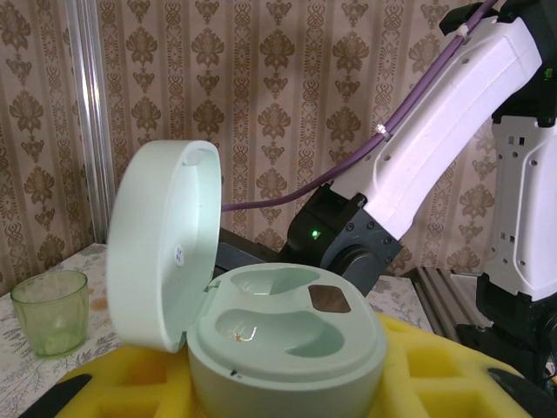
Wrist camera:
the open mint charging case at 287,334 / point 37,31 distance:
0.771 metres
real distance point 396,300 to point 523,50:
0.455 metres
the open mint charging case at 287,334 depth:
0.075 metres
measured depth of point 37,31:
0.604 metres
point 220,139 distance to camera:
0.726 metres
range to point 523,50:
0.253 metres
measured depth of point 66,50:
0.670 metres
